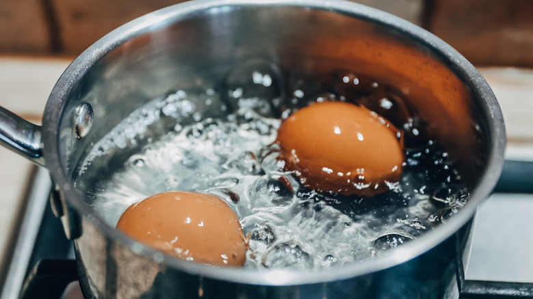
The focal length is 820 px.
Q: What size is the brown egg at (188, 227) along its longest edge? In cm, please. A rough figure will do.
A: 5 cm
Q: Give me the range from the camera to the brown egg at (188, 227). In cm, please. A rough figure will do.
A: 34 cm
